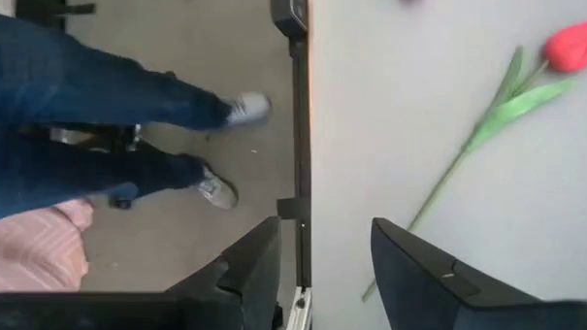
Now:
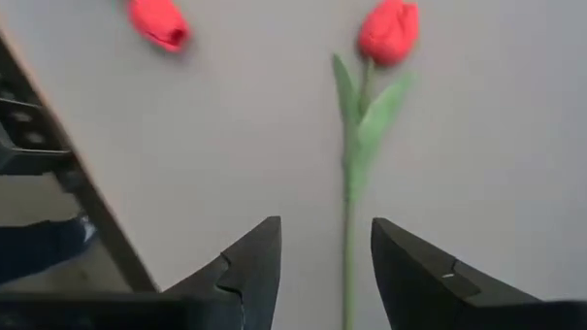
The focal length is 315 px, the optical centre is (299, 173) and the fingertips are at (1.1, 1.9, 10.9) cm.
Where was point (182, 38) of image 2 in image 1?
out of view
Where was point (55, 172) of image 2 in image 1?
[290, 38]
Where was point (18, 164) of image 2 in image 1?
[286, 23]
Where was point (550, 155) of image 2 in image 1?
out of view
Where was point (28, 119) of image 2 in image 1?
out of view
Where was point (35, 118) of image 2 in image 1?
[302, 0]
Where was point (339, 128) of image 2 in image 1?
[489, 99]
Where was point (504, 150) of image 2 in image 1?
out of view
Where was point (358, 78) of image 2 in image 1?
[528, 70]
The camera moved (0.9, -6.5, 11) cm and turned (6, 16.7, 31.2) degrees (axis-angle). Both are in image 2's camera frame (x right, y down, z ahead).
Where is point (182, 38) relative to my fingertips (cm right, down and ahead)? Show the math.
Match in image 1: out of view, so can't triangulate
Estimated depth ≈ 22.4 cm
Right of the camera = (x − centre x) × depth ÷ focal length = (182 − 299) × 22.4 ÷ 315 = -8.3 cm
Down from the camera = (y − centre y) × depth ÷ focal length = (38 − 173) × 22.4 ÷ 315 = -9.6 cm
Offset = (right, down, depth) − fingertips = (-8.3, -9.6, 22.4) − (1.1, 1.9, 10.9) = (-9.4, -11.5, 11.5) cm
Would the fingertips close on that exact spot? no
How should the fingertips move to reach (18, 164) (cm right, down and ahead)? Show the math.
Match in image 1: (286, 23)
Lens distortion: small
Corrected for the turn = (286, 23) rotated by (-6, -16.7, -31.2) degrees = (124, 103)
Disparity in x = 124 − 18 = 106 px
Pixels from centre = 124 − 299 = -175 px
Depth = (focal length × move right − pixels from centre × move ahead) ÷ disparity = (315 × 0.9 − (-175) × 11) ÷ 106 = (283.5 − (-1925)) ÷ 106 = 2208.5 ÷ 106 = 20.8 cm
Right of the camera ≈ -18.8 cm
Down from the camera ≈ -0.6 cm
Offset = (right, down, depth) − fingertips = (-18.8, -0.6, 20.8) − (1.1, 1.9, 10.9) = (-19.9, -2.5, 9.9) cm
Would the fingertips close on that exact spot? no
